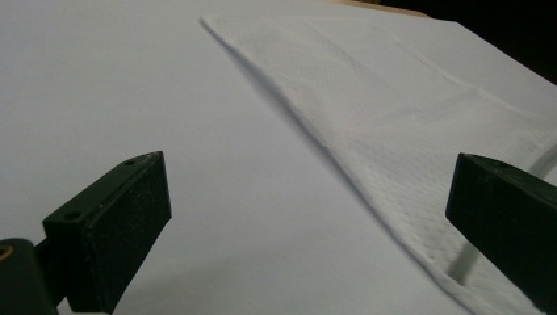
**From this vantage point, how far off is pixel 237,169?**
19.5 cm

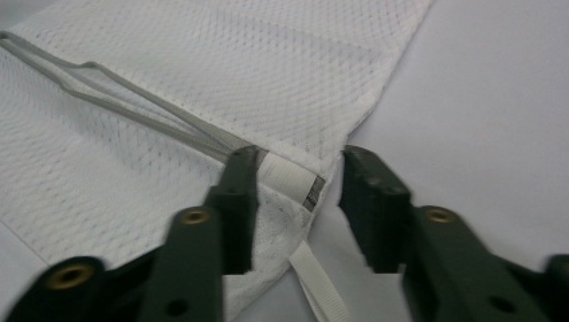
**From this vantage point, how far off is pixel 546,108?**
14.6 cm

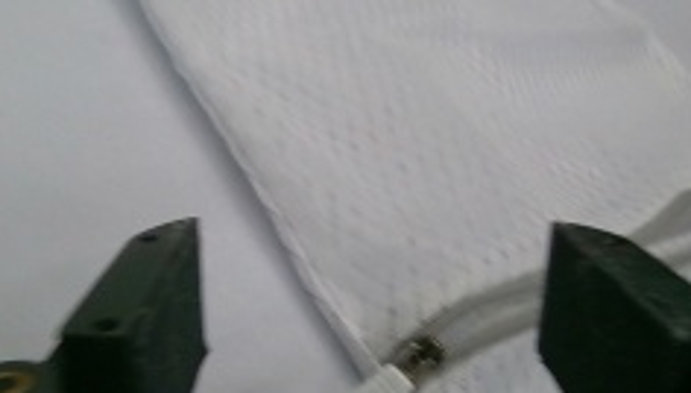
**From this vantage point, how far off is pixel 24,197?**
18.0 cm

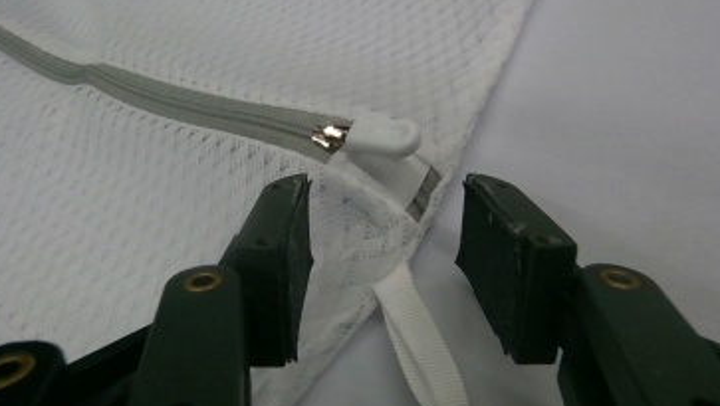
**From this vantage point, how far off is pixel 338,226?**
11.8 cm

